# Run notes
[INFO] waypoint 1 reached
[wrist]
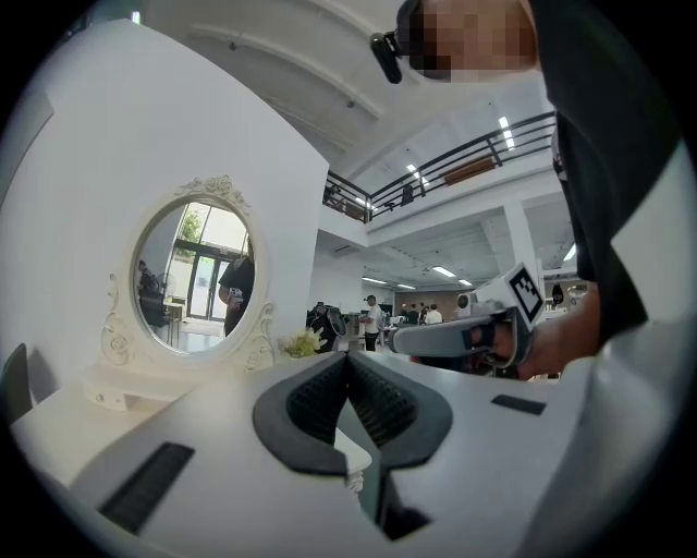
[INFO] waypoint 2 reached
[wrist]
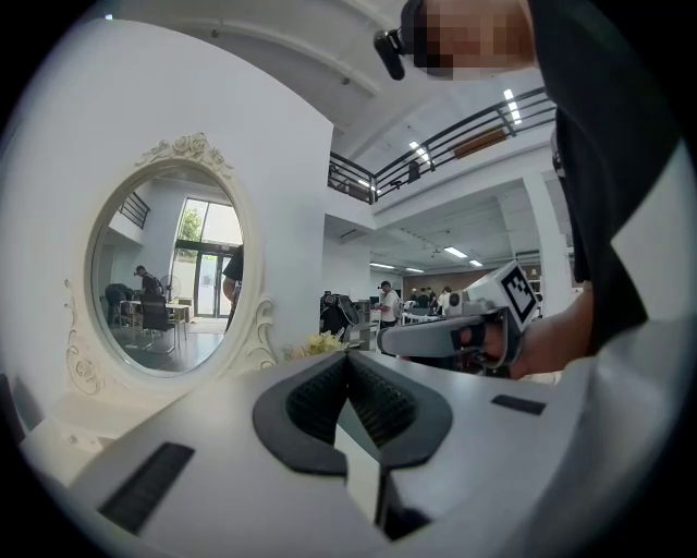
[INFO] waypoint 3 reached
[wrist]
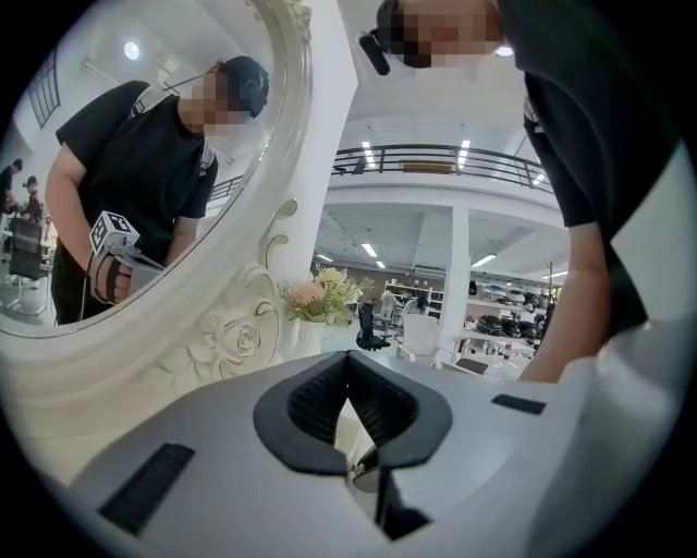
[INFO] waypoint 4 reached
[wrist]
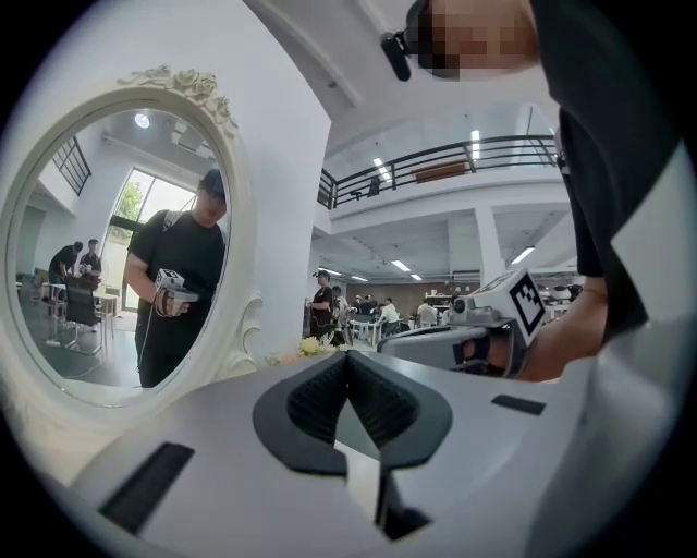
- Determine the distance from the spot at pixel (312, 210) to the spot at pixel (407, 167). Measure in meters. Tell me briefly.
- They're about 3.03 metres apart.
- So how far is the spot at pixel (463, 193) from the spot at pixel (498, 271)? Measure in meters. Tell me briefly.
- My estimate is 1.16 metres.
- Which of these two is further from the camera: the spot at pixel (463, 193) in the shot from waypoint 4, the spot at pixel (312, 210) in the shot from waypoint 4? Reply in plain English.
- Farther: the spot at pixel (463, 193) in the shot from waypoint 4
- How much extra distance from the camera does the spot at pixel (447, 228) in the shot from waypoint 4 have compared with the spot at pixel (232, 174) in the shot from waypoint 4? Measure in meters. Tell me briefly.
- Around 2.44 metres, I think.
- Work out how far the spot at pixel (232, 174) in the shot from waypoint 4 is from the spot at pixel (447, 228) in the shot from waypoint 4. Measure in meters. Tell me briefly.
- Roughly 3.27 metres in a straight line.
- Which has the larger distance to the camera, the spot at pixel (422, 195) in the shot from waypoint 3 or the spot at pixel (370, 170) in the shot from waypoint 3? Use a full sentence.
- I think the spot at pixel (370, 170) in the shot from waypoint 3.
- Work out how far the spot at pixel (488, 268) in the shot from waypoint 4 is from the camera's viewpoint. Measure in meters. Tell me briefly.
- About 1.58 metres from the camera.
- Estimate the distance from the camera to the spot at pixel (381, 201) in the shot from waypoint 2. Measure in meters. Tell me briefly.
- About 2.99 metres.
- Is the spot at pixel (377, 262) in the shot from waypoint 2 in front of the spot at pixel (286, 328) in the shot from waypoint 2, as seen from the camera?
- no
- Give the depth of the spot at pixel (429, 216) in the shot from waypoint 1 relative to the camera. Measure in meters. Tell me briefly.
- Maybe 2.35 metres.
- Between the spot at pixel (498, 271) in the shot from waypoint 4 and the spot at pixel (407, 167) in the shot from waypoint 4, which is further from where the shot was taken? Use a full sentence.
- It's the spot at pixel (407, 167) in the shot from waypoint 4.
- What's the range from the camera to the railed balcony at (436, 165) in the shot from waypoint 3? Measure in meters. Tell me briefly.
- 2.44 metres from the camera.
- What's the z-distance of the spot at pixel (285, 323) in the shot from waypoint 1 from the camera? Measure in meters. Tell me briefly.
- That's 0.66 metres.
